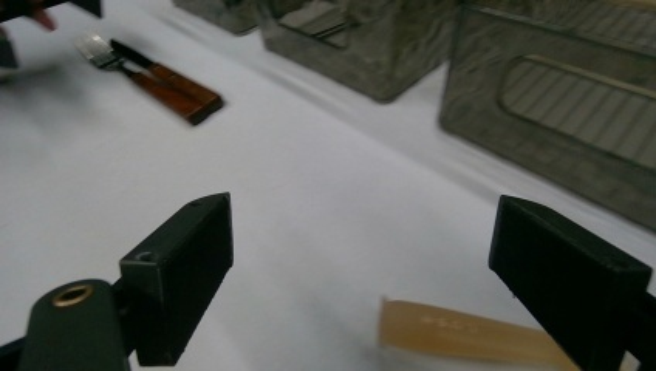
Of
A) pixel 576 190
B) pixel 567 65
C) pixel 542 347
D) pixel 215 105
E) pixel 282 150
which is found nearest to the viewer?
pixel 542 347

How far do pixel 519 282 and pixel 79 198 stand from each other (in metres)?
0.243

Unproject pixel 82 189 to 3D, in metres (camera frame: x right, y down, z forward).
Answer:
(-0.159, 0.002, 0.217)

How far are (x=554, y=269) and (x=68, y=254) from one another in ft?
0.736

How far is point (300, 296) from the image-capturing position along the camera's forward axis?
0.511ft

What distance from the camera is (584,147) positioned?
156 millimetres

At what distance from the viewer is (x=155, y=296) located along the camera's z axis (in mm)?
62

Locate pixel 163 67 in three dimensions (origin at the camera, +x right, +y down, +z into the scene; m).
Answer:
(-0.141, -0.103, 0.289)

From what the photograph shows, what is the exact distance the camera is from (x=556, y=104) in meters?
0.218

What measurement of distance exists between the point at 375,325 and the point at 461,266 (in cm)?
4.9

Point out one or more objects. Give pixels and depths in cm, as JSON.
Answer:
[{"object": "pale wooden stick", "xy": [466, 331], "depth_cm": 12.6}]

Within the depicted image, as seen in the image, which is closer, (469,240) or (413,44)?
(469,240)

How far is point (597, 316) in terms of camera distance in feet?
0.207

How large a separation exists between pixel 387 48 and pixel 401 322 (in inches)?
6.36

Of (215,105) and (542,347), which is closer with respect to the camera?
(542,347)

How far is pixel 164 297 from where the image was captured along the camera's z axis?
0.062m

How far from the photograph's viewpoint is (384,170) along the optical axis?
0.200m

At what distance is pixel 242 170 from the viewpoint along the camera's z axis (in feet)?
0.696
